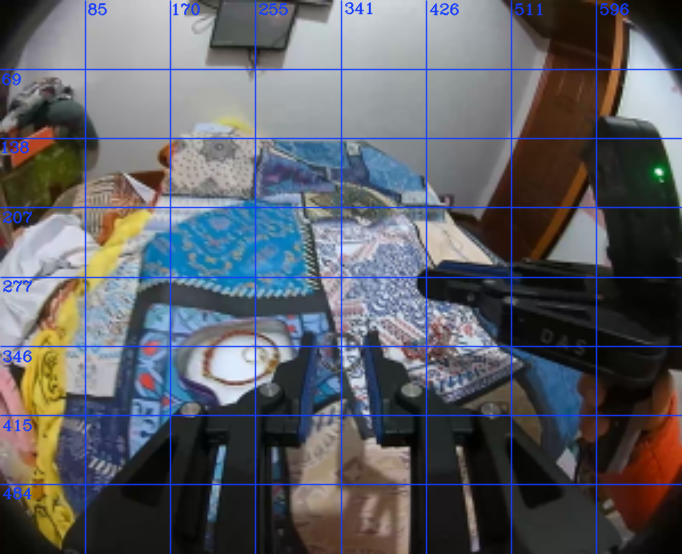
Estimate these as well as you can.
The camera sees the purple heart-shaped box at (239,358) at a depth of 19.3cm.
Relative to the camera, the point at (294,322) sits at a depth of 26.4cm.
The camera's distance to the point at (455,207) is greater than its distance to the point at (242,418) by 205.4cm.
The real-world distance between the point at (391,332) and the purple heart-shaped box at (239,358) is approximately 13.5cm.
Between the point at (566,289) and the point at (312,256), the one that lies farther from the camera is the point at (312,256).
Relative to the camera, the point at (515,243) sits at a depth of 170.4cm.
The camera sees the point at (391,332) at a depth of 23.2cm.
